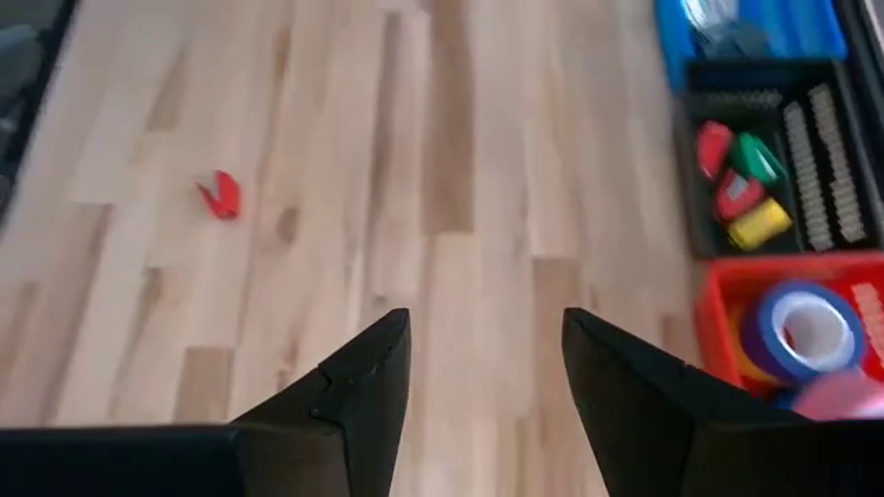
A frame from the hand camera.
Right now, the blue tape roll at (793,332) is 28.6 centimetres from the gripper tips.
